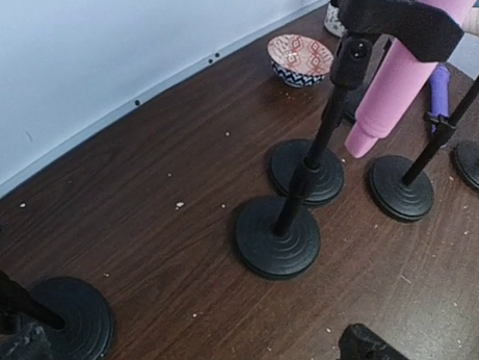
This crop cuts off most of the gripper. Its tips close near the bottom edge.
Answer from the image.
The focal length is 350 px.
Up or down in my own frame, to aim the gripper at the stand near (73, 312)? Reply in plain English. In the end effector's frame, the vertical direction toward the stand near (73, 312) is down.
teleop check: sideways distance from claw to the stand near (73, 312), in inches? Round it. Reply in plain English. The side offset from the fingertips to the stand near (73, 312) works out to 5 inches left.
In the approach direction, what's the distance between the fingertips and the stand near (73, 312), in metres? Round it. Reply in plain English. The approach-axis offset between the TCP and the stand near (73, 312) is 0.18 metres.
